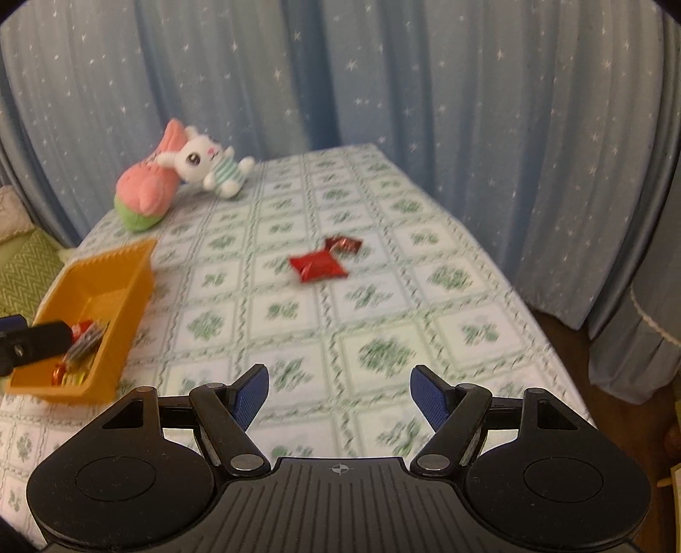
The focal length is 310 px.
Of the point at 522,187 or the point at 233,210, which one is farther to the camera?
the point at 522,187

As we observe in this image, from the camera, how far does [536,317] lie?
1204mm

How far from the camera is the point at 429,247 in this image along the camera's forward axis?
0.415 m

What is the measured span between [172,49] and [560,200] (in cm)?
129.7

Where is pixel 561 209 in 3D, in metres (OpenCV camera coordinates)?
(0.774, -0.297, 0.886)

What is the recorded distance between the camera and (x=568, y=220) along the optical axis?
89.1cm

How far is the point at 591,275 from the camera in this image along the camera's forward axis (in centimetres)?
93.1

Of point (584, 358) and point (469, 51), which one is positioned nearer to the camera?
point (469, 51)

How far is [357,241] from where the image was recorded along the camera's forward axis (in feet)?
1.426

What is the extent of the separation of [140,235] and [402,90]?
724 millimetres

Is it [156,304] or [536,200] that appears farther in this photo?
[536,200]

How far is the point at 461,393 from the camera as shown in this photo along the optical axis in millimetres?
92

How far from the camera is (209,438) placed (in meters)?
0.065

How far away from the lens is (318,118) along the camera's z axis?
0.756 meters

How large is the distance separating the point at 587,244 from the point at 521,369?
988mm

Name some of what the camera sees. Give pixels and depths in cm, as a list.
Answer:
- red snack packets (319,264): 37.9 cm
- curtain (468,85): 63.9 cm

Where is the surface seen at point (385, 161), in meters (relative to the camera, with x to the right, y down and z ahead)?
(0.100, -0.287, 0.638)

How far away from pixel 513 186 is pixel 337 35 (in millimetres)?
622
